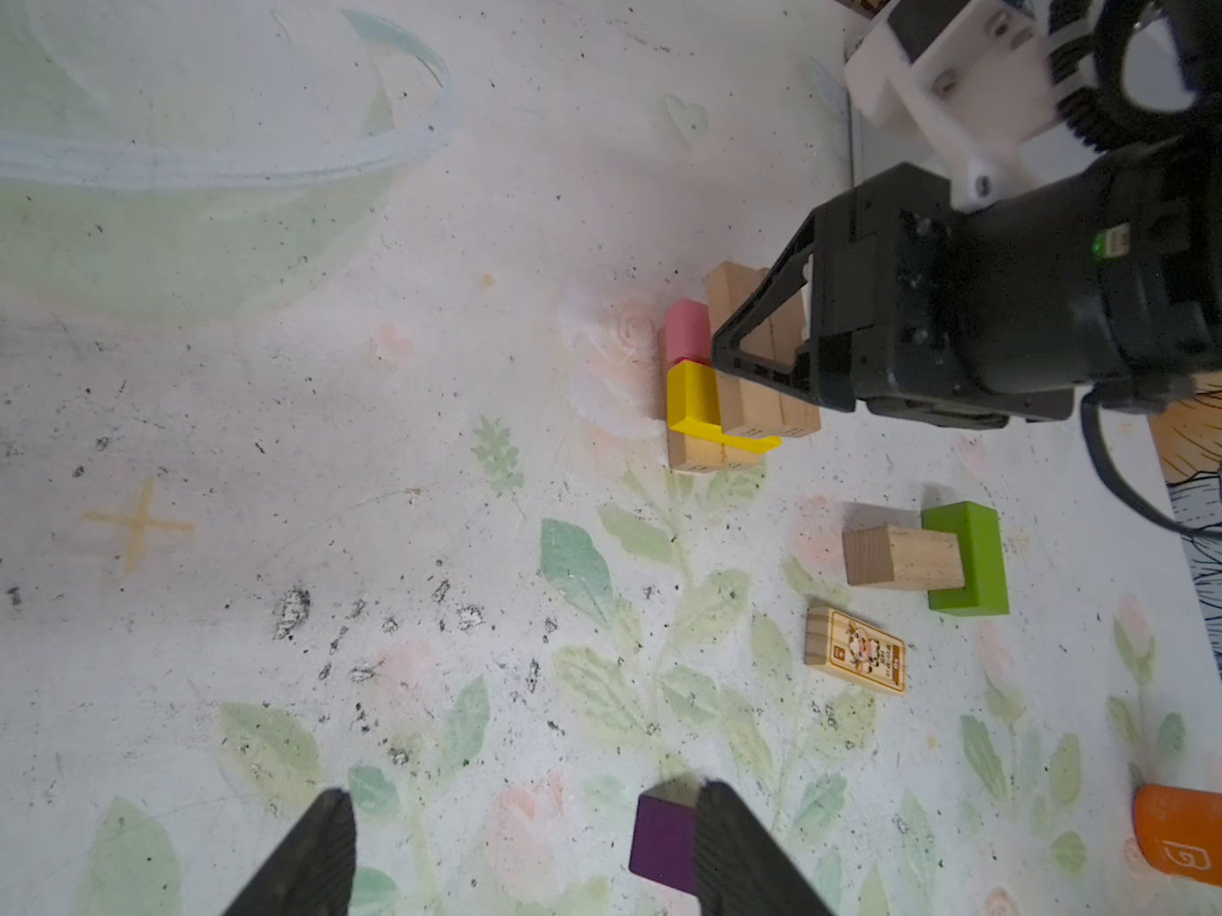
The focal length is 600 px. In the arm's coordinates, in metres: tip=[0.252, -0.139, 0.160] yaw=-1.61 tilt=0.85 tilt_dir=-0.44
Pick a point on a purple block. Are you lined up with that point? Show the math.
Purple block: pixel (662, 840)
Spot straight below the gripper: (364, 743)
Offset right in the image ≈ 0.126 m
Offset up in the image ≈ -0.041 m
Image right, in the arm's axes = (cos(yaw), sin(yaw)) = (cos(-1.61), sin(-1.61)) = (-0.039, -0.999)
Image up, in the arm's axes = (-sin(yaw), cos(yaw)) = (0.999, -0.039)
Move = offset right × image right + offset up × image up = 0.126 × (-0.039, -0.999) + (-0.041) × (0.999, -0.039) = (-0.046, -0.124) m
New position = tip + move = (0.252, -0.139) + (-0.046, -0.124) = (0.206, -0.263) m
Distance to move = √((-0.046)² + (-0.124)²) = 0.132 m
Lined up (within 0.02 m)? 0.132 ≥ 0.02, so no
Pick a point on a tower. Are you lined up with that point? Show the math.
Tower: pixel (695, 403)
Spot straight below the gripper: (364, 743)
Offset right in the image ≈ 0.142 m
Offset up in the image ≈ 0.140 m
Image right, in the arm's axes = (cos(yaw), sin(yaw)) = (cos(-1.61), sin(-1.61)) = (-0.039, -0.999)
Image up, in the arm's axes = (-sin(yaw), cos(yaw)) = (0.999, -0.039)
Move = offset right × image right + offset up × image up = 0.142 × (-0.039, -0.999) + 0.140 × (0.999, -0.039) = (0.134, -0.147) m
New position = tip + move = (0.252, -0.139) + (0.134, -0.147) = (0.386, -0.286) m
Distance to move = √(0.134² + (-0.147)²) = 0.199 m
Lined up (within 0.02 m)? 0.199 ≥ 0.02, so no
